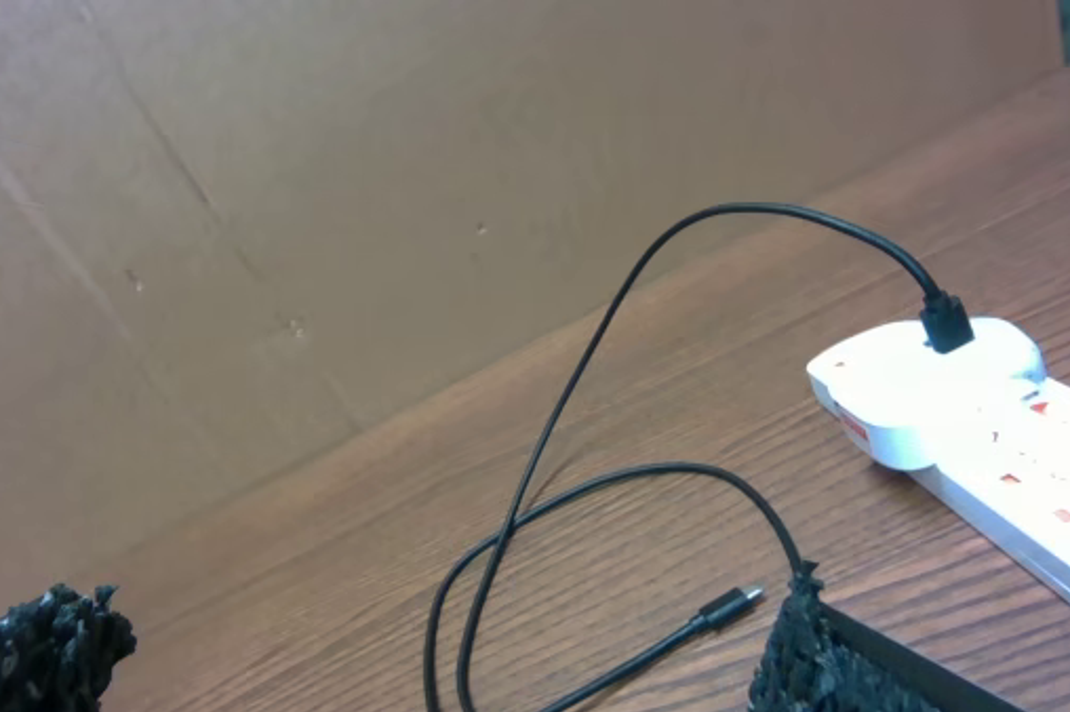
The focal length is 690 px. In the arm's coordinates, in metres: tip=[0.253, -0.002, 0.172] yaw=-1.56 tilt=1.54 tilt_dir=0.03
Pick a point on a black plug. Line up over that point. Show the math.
Black plug: at (946, 323)
Where the gripper would land: below the image
Error right in the image ≈ 0.160 m
Error up in the image ≈ 0.182 m
Image right, in the arm's axes = (cos(yaw), sin(yaw)) = (cos(-1.56), sin(-1.56)) = (0.011, -1.000)
Image up, in the arm's axes = (-sin(yaw), cos(yaw)) = (1.000, 0.011)
Move = error right · image right + error up · image up = 0.160 · (0.011, -1.000) + 0.182 · (1.000, 0.011) = (0.184, -0.158) m
Target = tip + move = (0.253, -0.002) + (0.184, -0.158) = (0.437, -0.160) m
Distance to move = √(0.184² + (-0.158)²) = 0.243 m
Lined up before the move (within 0.02 m)? 0.243 ≥ 0.02, so no
